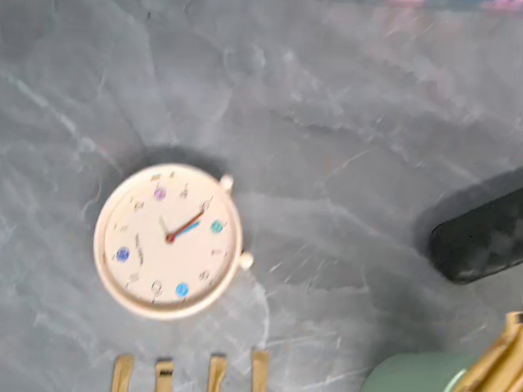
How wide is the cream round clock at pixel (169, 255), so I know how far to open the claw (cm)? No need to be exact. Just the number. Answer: 12
